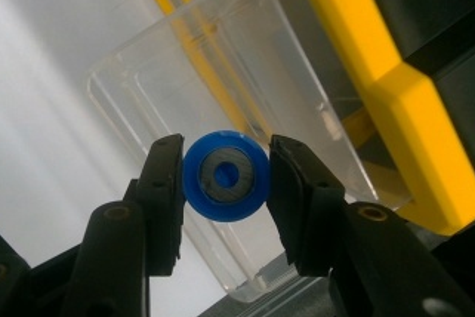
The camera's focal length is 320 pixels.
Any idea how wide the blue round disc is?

0.024 m

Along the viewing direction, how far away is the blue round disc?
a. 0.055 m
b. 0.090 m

b

